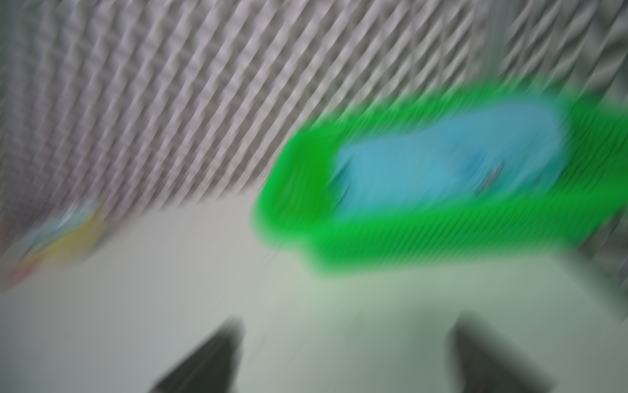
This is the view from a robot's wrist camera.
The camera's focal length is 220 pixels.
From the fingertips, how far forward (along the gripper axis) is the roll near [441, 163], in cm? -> 14.9
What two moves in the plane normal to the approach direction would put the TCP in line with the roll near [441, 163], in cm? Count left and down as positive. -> (-10.9, -2.4)
